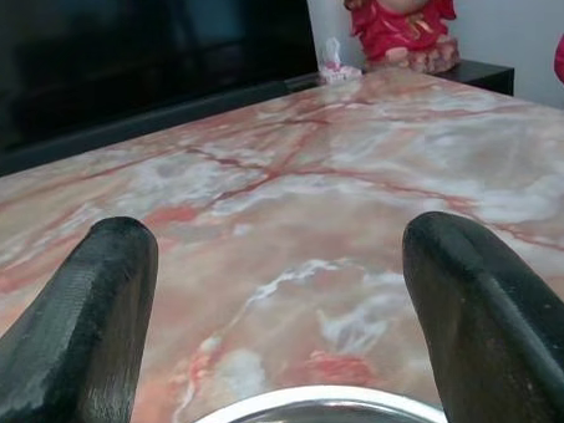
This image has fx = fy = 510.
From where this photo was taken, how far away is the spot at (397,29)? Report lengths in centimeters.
137.5 cm
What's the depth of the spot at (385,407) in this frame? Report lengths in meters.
0.184 m
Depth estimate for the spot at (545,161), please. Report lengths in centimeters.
44.0 cm
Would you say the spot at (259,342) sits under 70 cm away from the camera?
yes
